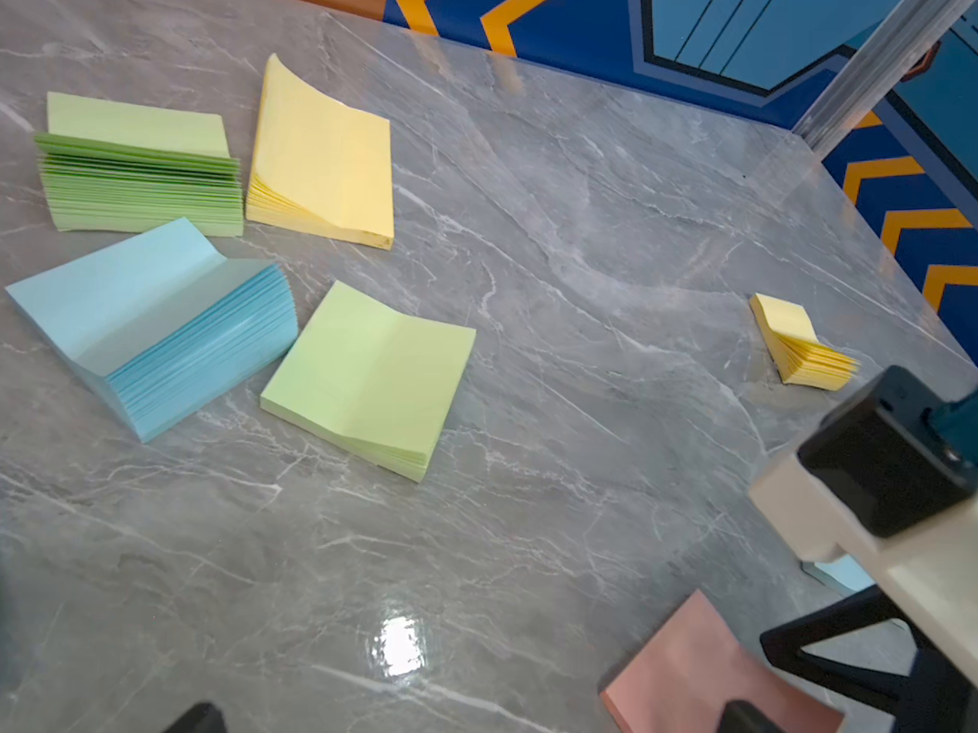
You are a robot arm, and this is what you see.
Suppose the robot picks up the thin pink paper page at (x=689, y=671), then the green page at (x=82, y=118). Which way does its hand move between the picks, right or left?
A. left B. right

A

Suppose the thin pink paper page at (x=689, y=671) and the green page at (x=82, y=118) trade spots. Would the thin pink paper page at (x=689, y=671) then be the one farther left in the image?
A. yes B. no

A

